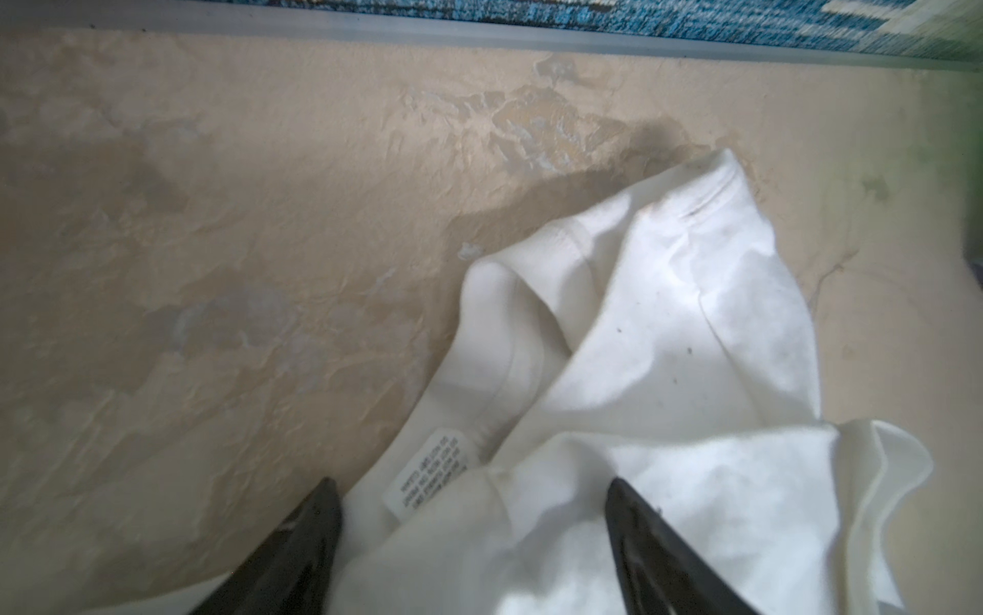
* **L/R of the white cloth at (629, 362) w.r.t. gripper:** Right
* **the white cloth at (629, 362) depth along approach from the fingertips:** 2 cm
* **Up/down (gripper camera) from the gripper axis to the white cloth at (629, 362):** Up
